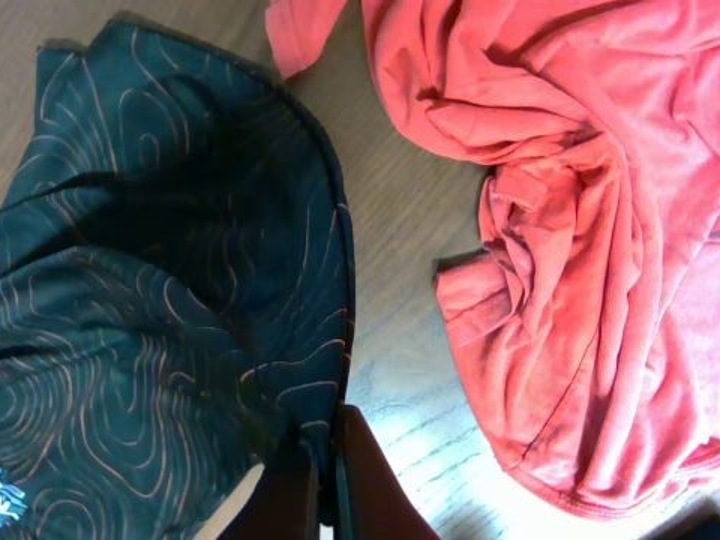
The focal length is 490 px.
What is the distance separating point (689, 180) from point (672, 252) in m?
0.042

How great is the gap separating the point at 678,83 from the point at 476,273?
0.156 meters

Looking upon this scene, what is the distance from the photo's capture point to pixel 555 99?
273mm

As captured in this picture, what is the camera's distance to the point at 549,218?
0.293 m

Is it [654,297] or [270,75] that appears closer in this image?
[654,297]

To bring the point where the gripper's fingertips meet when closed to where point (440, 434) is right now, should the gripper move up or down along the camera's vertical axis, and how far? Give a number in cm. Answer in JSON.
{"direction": "down", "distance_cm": 7.8}

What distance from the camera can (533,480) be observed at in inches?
12.79

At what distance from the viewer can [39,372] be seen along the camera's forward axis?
337mm

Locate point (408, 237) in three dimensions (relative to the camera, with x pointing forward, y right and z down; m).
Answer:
(0.325, 0.032, -0.021)

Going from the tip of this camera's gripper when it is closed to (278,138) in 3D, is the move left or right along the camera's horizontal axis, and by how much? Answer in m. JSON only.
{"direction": "left", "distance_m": 0.047}

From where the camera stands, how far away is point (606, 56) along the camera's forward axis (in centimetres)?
29.0

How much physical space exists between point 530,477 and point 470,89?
9.74 inches

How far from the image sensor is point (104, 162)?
327 mm

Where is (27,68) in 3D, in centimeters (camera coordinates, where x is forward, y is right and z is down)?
(35.1, -25.4, -15.5)

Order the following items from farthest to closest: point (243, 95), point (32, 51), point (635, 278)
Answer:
point (32, 51) → point (243, 95) → point (635, 278)

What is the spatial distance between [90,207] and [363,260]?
0.195 meters

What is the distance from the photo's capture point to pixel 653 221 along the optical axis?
282 mm

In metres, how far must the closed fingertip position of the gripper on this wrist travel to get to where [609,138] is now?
0.237

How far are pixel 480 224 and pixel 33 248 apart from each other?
31.0cm

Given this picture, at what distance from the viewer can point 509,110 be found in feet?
0.917

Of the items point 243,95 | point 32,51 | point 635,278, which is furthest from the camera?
point 32,51

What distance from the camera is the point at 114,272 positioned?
31.6cm

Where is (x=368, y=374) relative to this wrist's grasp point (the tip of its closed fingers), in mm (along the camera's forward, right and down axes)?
(243, 12, 37)

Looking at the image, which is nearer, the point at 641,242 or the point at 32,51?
the point at 641,242

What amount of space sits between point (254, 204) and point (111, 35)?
5.87 inches

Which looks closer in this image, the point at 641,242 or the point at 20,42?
the point at 641,242

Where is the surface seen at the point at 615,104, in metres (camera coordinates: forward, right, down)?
(0.292, 0.148, -0.096)
